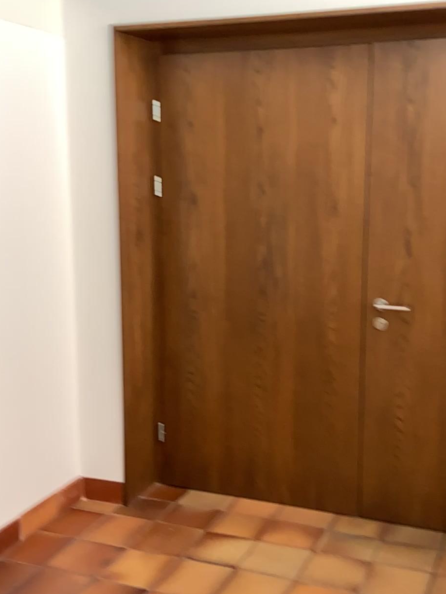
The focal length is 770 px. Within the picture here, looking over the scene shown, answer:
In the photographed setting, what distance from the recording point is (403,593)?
2908 mm

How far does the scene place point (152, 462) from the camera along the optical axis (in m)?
3.92

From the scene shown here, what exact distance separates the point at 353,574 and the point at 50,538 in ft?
4.25

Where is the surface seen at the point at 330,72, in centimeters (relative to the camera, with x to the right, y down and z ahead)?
(46, -96, 327)

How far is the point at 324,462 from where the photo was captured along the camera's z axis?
3589mm

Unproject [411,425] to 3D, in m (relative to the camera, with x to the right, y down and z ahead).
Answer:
(0.83, 0.57, 3.39)

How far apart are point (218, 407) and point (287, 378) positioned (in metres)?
0.40

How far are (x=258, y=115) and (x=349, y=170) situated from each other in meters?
0.48

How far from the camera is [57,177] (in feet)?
11.8

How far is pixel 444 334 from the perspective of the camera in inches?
129

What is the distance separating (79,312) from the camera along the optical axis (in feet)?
12.1

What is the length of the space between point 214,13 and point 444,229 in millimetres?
1299

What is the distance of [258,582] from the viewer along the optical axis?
3.00 m

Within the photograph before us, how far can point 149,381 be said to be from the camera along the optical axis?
150 inches

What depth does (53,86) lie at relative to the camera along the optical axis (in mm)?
3503

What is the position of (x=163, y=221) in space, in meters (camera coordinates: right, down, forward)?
(-0.28, -0.36, 3.70)

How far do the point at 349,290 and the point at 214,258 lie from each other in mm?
661
